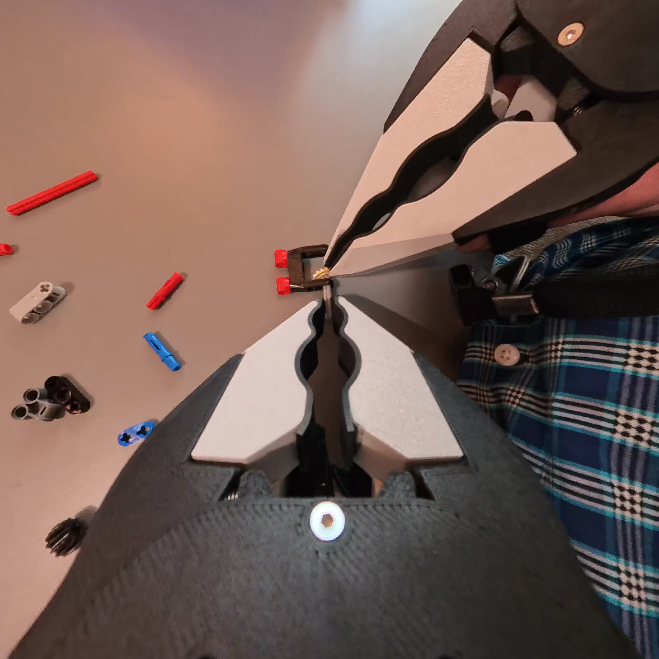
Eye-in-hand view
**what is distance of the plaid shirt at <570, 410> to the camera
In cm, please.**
The depth of the plaid shirt at <570, 410> is 8.6 centimetres.

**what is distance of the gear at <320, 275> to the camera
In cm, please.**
The depth of the gear at <320, 275> is 15.1 centimetres.

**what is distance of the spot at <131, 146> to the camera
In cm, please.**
The depth of the spot at <131, 146> is 17.1 centimetres.

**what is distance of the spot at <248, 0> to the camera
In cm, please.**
The depth of the spot at <248, 0> is 20.9 centimetres.

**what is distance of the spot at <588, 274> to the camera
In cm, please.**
The depth of the spot at <588, 274> is 8.7 centimetres.

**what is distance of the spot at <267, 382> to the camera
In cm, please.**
The depth of the spot at <267, 382> is 8.4 centimetres.

